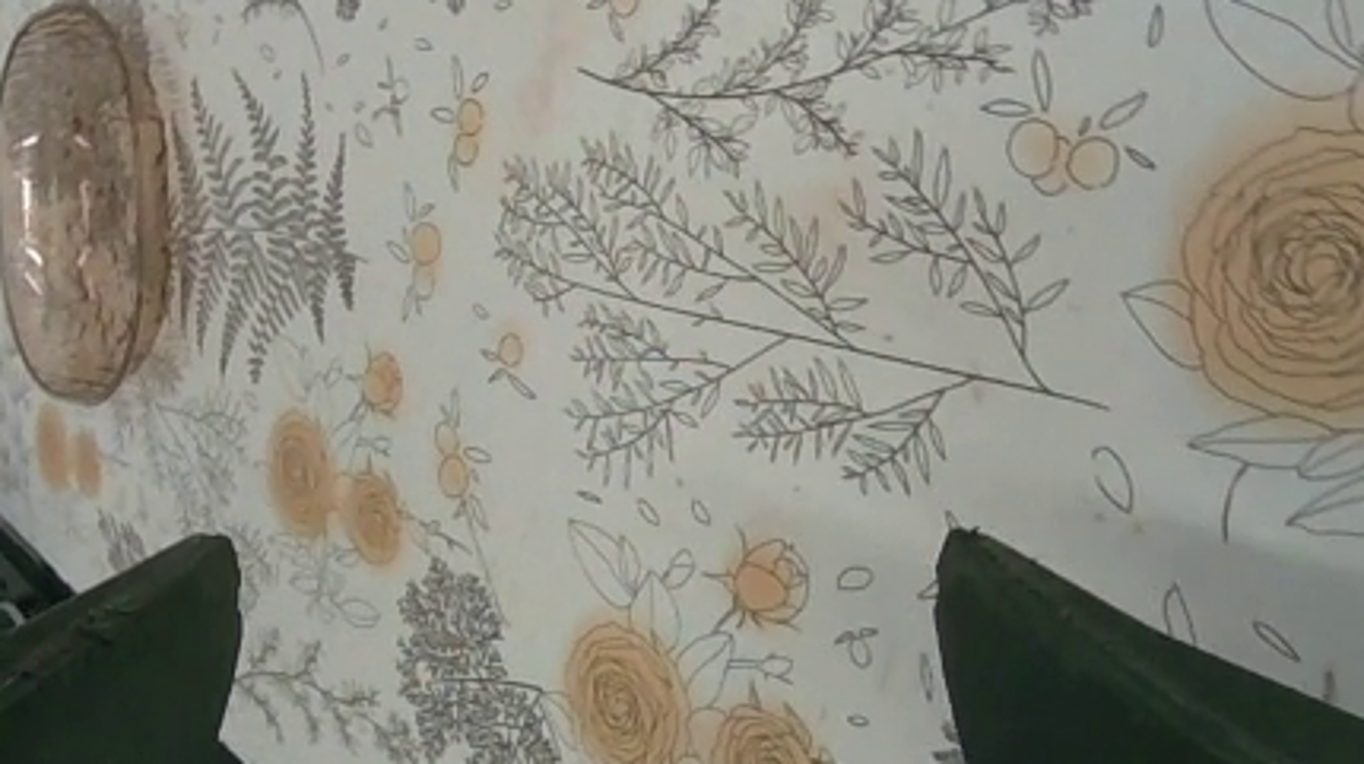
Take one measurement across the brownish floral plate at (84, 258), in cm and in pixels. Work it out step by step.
Actual size ≈ 14.3 cm
Edge pixels: (71, 4), (91, 399)
Size in the image = √((91 − 71)² + (399 − 4)²) = 396 px
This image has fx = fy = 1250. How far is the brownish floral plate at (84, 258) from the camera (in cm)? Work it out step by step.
Distance from the camera = focal length × actual size / size in the image = 1250 × 14.3 / 396 = 45.1 cm
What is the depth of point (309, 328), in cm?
37.3
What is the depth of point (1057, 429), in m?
0.203
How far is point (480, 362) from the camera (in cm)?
31.3
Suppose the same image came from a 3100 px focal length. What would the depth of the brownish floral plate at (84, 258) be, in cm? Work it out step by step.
Distance from the camera = focal length × actual size / size in the image = 3100 × 14.3 / 396 = 111.9 cm
